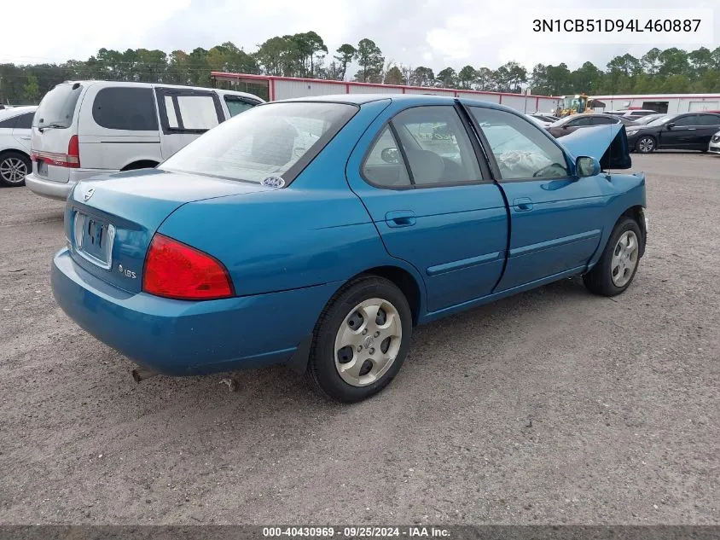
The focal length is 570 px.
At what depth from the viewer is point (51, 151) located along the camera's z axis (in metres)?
6.89

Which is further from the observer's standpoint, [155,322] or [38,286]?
[38,286]

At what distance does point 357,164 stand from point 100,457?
1.85m

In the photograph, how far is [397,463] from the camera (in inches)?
102

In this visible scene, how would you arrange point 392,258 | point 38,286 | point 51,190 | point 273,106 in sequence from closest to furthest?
1. point 392,258
2. point 273,106
3. point 38,286
4. point 51,190

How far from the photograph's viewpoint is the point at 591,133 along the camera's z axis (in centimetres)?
517

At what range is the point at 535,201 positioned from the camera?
3769mm

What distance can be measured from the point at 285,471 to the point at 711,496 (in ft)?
5.95

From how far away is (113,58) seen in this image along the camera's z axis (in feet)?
219

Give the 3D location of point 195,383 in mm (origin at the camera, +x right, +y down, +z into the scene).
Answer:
(-945, 653, 3284)

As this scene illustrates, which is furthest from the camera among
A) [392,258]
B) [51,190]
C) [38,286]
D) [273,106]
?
[51,190]

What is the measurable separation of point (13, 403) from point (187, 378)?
886mm

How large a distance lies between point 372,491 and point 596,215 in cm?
294

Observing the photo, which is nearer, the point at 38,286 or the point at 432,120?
the point at 432,120

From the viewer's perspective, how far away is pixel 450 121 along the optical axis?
3.58 m

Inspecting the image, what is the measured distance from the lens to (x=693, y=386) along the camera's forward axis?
132 inches

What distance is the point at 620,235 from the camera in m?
4.72

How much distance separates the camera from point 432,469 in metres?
2.54

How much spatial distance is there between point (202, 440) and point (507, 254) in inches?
83.5

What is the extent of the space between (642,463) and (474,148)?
2.00m

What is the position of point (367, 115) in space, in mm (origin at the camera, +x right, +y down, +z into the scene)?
(40, -841, 3107)

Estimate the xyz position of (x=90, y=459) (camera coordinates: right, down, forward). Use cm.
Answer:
(-122, 85, 257)

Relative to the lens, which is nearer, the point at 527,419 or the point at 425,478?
the point at 425,478
